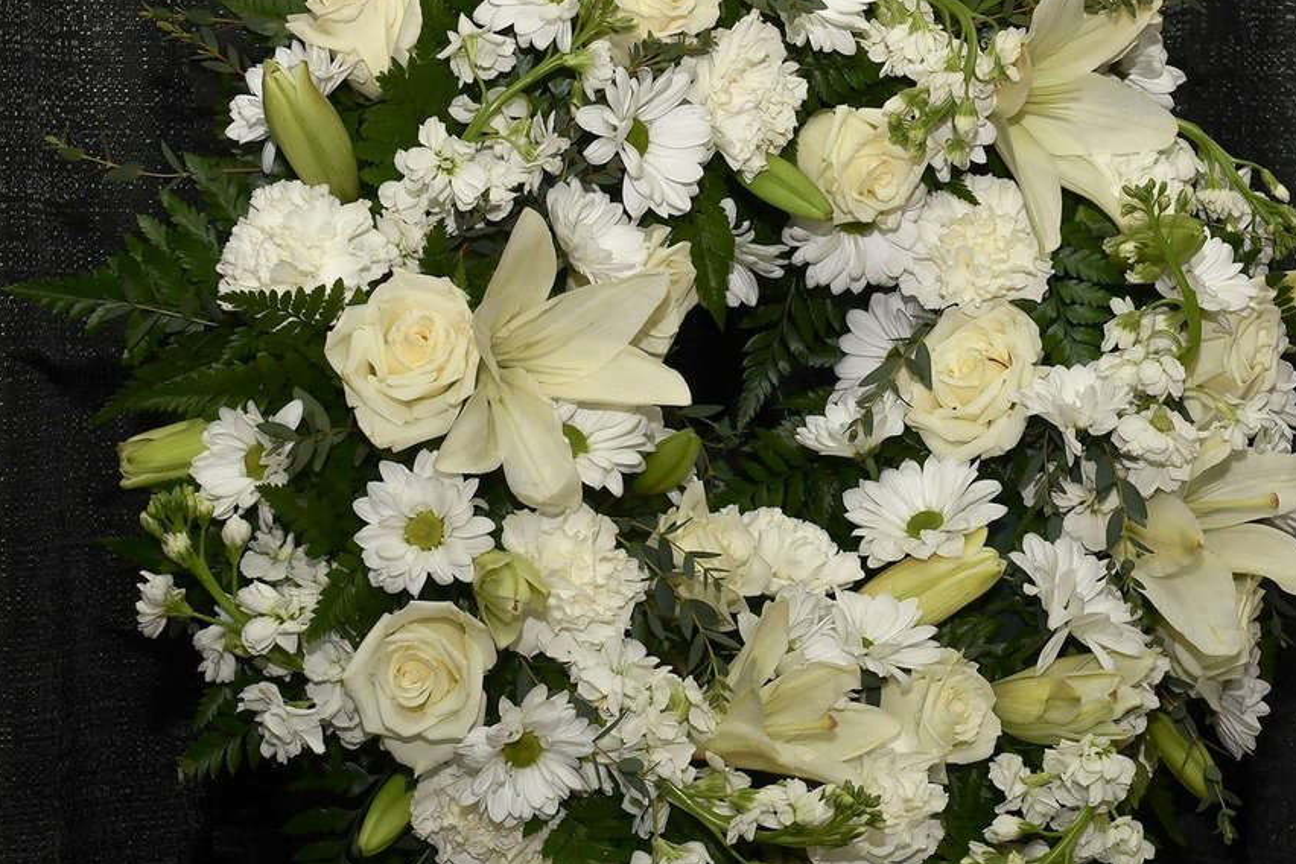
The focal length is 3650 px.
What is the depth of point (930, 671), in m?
1.490
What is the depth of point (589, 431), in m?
1.446
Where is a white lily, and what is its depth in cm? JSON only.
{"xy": [551, 367], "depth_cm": 145.0}
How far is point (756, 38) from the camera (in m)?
1.467
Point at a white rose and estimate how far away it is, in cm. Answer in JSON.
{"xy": [420, 679], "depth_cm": 142.3}
